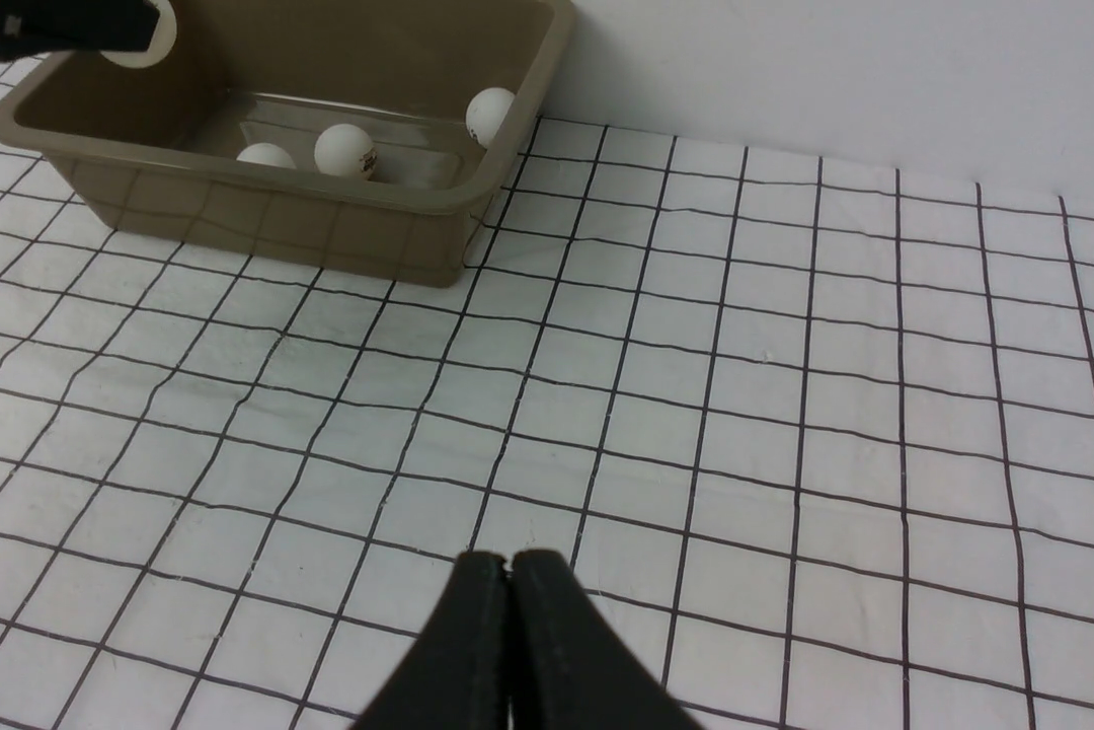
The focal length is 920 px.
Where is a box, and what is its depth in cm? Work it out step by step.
Pixel: (298, 219)
Opposite edges: (1, 143), (525, 143)
Apparent size = 525 - 1 = 524 px
Real size ~ 29.9 cm
Distance from the camera = focal length * real size / apparent size = 920 * 29.9 / 524 = 52.5 cm
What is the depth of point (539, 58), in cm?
54.5
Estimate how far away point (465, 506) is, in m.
0.444
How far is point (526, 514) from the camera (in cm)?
44.0
